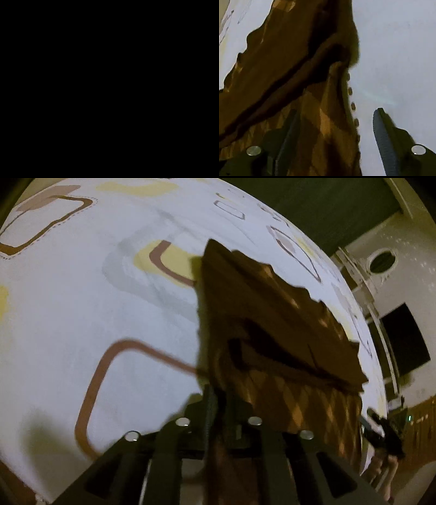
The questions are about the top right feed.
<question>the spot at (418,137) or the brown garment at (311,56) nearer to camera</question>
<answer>The spot at (418,137) sits closer.</answer>
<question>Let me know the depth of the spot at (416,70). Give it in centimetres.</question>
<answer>11.3 centimetres or so.</answer>
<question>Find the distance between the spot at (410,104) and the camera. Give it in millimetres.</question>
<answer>111 millimetres.</answer>
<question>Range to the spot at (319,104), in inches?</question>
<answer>6.2 inches from the camera.</answer>
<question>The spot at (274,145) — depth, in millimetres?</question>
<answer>The camera is 87 millimetres from the spot at (274,145).</answer>
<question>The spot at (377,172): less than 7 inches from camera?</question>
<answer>Yes.</answer>
